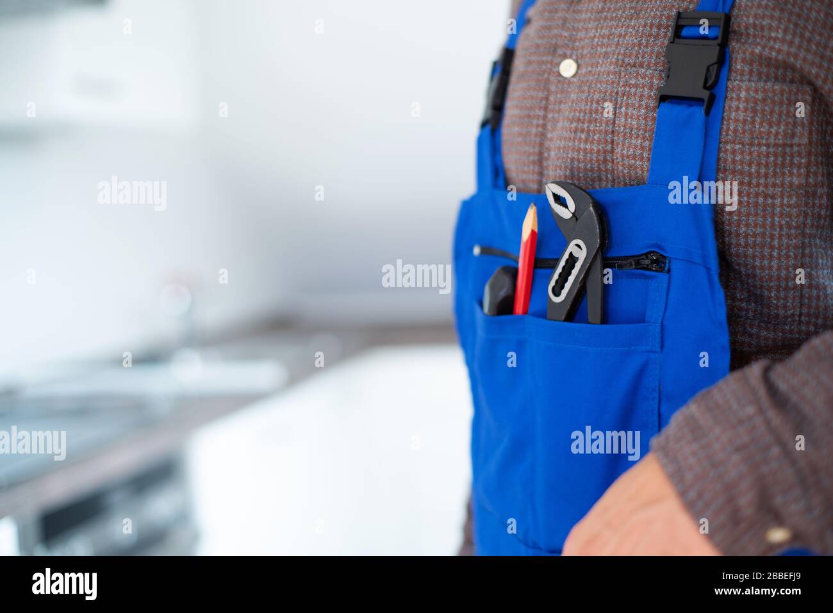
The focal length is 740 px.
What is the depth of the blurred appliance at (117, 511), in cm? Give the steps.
Edges: (16, 535), (193, 504)
Real span across the line of sight ≈ 35.4 cm
Span in pixels = √((193 - 16)² + (535 - 504)²) = 180 px
Depth = focal length · real span / span in pixels = 740 · 35.4 / 180 = 145.5 cm
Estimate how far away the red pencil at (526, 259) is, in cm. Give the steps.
Edges: (533, 203), (520, 315)
Real span across the line of sight ≈ 10.3 cm
Span in pixels = √((533 - 520)² + (315 - 203)²) = 113 px
Depth = focal length · real span / span in pixels = 740 · 10.3 / 113 = 67.5 cm
